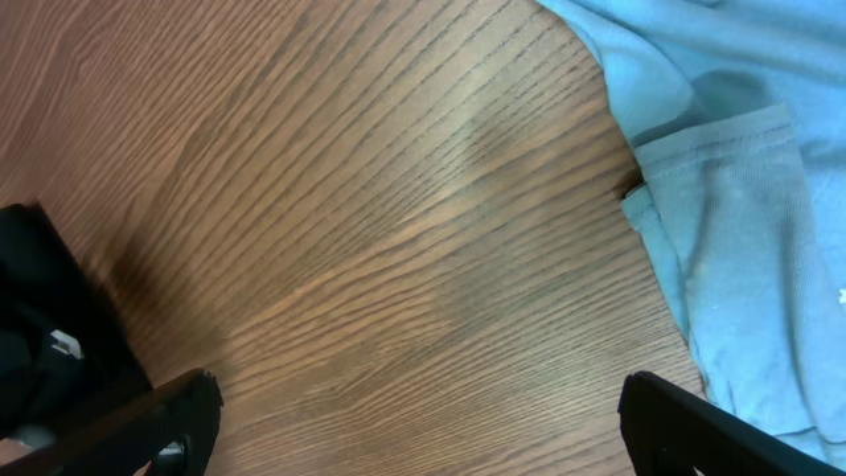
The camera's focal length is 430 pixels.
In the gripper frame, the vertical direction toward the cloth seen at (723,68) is up.
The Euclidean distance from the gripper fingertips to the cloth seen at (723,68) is 18 cm.
